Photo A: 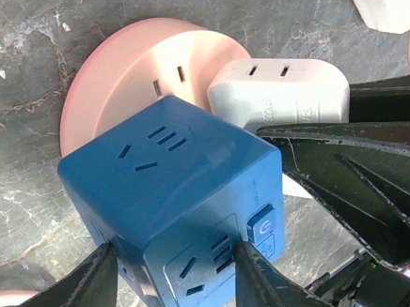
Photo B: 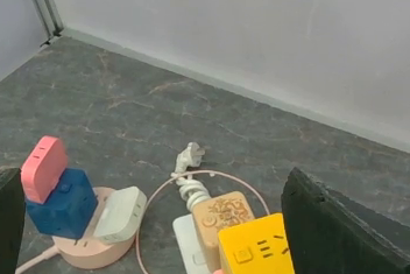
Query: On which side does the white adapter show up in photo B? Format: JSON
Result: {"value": "left"}
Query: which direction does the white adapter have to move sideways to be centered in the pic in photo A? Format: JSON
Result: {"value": "left"}
